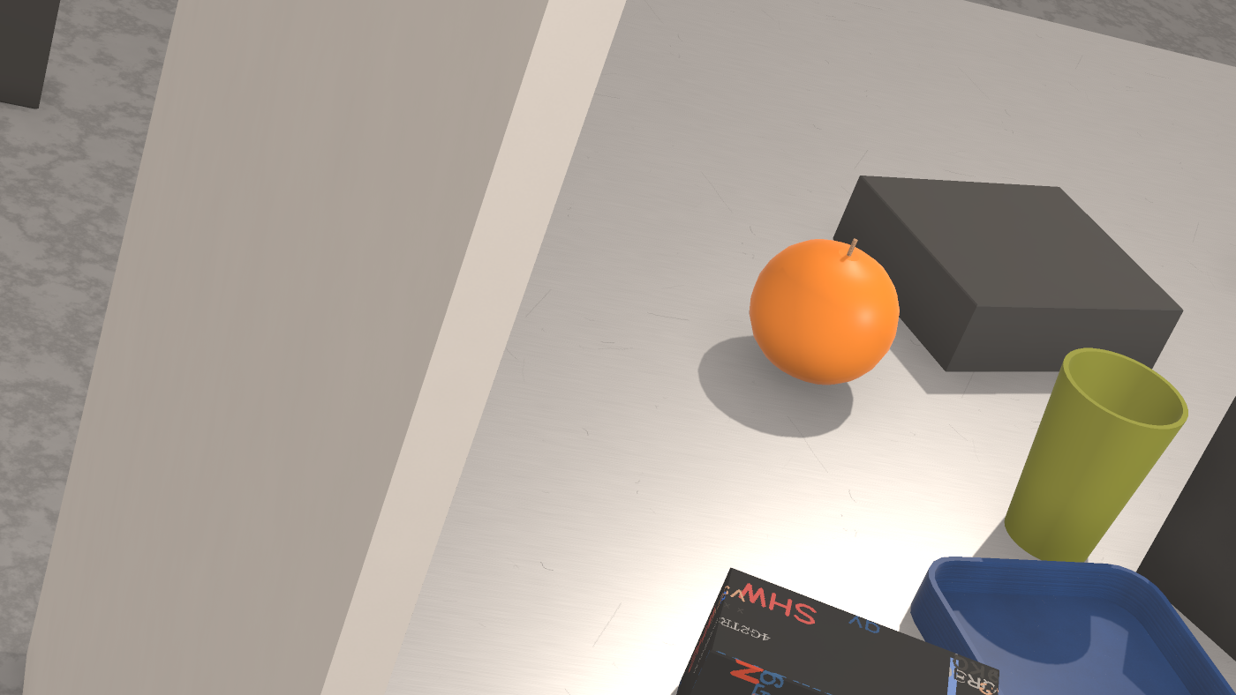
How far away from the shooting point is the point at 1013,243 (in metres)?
1.364

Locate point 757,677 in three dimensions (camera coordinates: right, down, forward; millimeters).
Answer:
(57, 135, 901)

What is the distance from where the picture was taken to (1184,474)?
4.246 ft

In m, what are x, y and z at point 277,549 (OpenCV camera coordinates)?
(-0.129, 0.076, 0.832)

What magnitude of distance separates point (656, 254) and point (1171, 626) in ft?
1.243

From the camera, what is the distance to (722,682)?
0.906 m

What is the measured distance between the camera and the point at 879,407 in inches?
49.07

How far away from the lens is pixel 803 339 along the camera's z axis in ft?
3.940

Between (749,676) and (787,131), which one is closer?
(749,676)

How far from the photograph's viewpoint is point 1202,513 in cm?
115.0

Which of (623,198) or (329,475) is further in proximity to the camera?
(623,198)

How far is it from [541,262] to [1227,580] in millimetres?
416

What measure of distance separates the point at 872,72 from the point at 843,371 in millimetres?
498

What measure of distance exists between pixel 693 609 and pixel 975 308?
333mm

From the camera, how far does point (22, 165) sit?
284.2 cm

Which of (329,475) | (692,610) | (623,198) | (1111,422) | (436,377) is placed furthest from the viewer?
(623,198)

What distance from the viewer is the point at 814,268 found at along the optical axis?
47.41 inches
